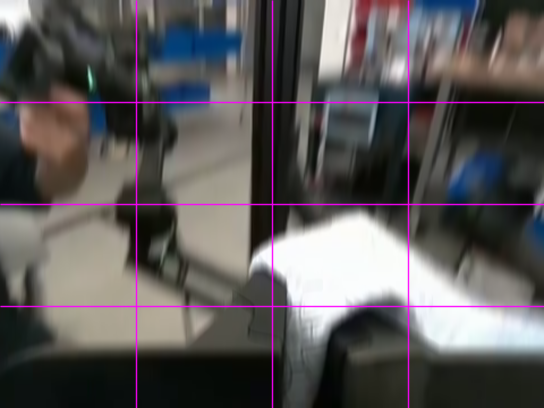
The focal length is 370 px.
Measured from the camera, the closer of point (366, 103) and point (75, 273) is point (75, 273).
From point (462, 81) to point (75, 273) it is 2.23 metres.
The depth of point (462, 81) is 1.97 metres.
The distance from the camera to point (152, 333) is 1.46 metres.
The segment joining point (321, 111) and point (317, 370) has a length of 2.31 metres.
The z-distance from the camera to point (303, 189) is 0.39 metres.
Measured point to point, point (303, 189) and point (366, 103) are 1.87 metres apart.
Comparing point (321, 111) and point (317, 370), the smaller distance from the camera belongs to point (317, 370).
